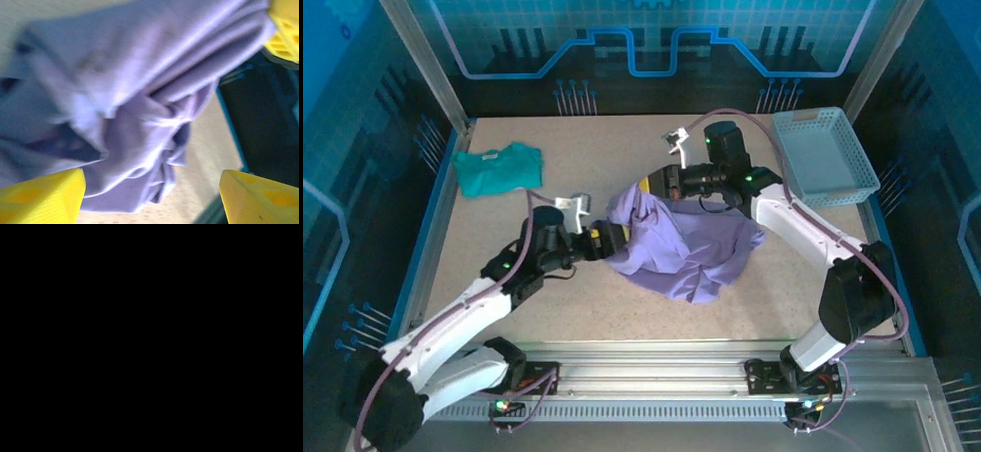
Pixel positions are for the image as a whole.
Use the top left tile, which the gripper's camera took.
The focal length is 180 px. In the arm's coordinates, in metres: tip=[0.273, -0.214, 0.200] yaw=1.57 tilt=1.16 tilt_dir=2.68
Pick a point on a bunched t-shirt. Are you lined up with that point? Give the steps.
Bunched t-shirt: at (126, 107)
Where the gripper would land if lowered vertically: (38, 193)
Offset right in the image ≈ 0.003 m
Offset up in the image ≈ 0.055 m
Image right, in the arm's axes = (cos(yaw), sin(yaw)) = (cos(1.57), sin(1.57)) = (0.001, 1.000)
Image up, in the arm's axes = (-sin(yaw), cos(yaw)) = (-1.000, 0.001)
Move = offset right × image right + offset up × image up = 0.003 × (0.001, 1.000) + 0.055 × (-1.000, 0.001) = (-0.055, 0.003) m
Target = tip + move = (0.273, -0.214) + (-0.055, 0.003) = (0.218, -0.211) m
Distance to move = √((-0.055)² + 0.003²) = 0.055 m
Lined up (within 0.02 m)? 0.055 ≥ 0.02, so no
